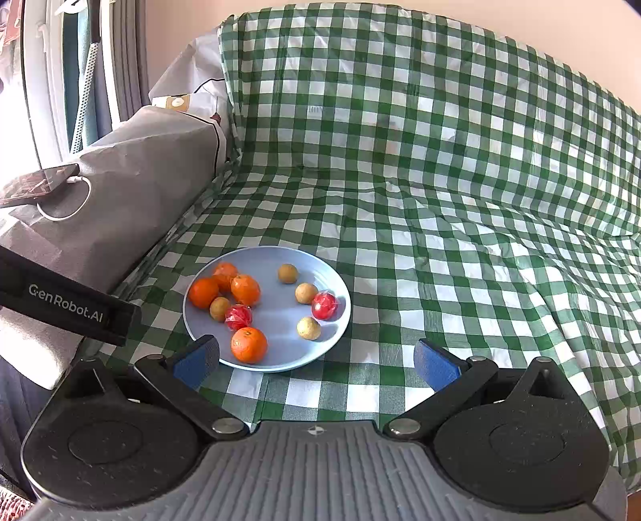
the green checked cloth at <441, 241> z distance from camera = 0.492 m.
the spot at <314, 141> observed depth = 0.626 m.
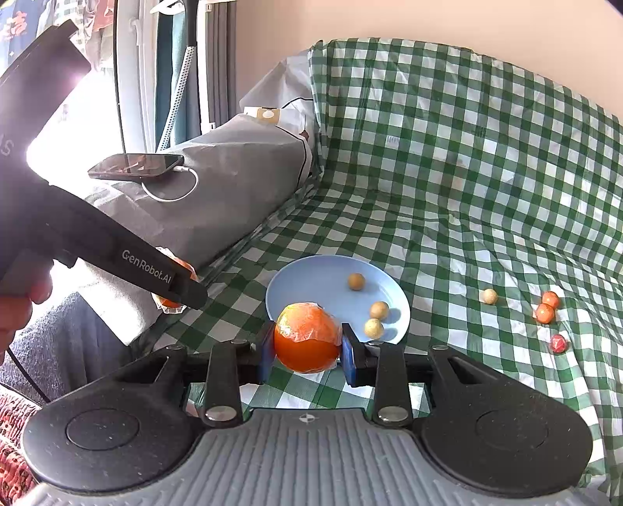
the plate at <304, 284> z distance from camera = 0.433 m.
the spot at <396, 224> observed depth = 0.599 m.
